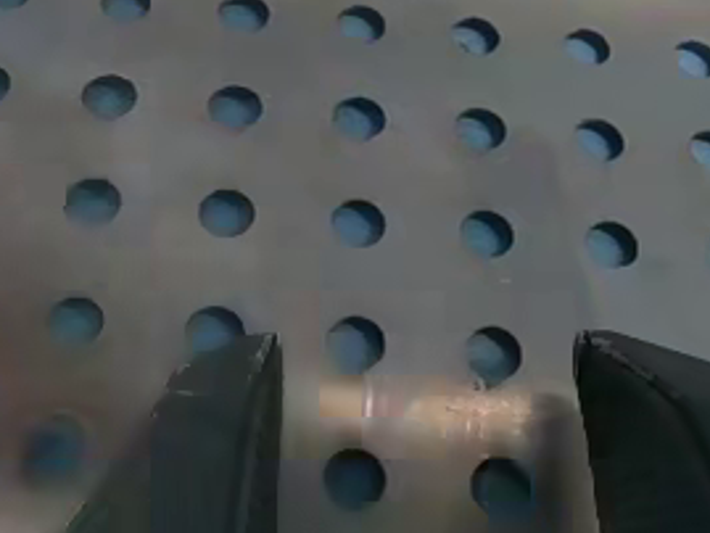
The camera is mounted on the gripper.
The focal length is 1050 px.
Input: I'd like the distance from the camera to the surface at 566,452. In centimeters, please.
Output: 11.8 cm
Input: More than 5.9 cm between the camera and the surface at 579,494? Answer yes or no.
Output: yes
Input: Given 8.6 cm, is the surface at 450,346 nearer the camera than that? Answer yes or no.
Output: no
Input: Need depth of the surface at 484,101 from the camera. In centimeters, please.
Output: 14.1 cm
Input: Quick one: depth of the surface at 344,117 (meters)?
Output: 0.138 m
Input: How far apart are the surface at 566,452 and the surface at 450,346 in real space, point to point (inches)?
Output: 0.7 in
